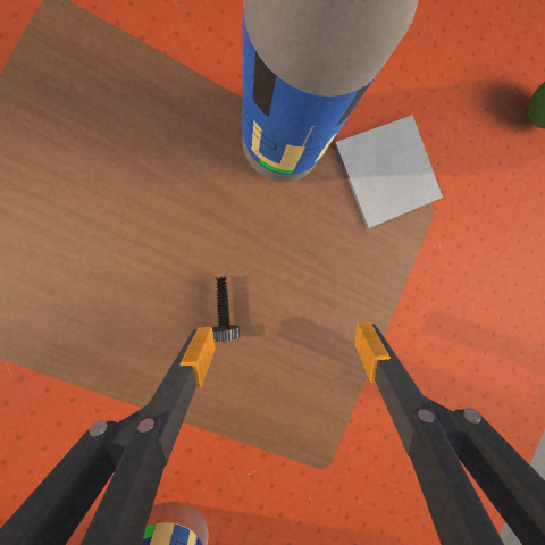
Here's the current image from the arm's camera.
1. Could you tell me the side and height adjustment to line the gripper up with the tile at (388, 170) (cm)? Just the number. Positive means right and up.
+8.0, +8.0
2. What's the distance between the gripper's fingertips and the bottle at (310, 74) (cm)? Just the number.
11.3
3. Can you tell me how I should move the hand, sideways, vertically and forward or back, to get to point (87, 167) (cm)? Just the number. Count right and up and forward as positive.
-12.3, +8.3, +6.6
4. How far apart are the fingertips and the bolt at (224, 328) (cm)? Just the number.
4.8
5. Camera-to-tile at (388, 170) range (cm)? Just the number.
19.9
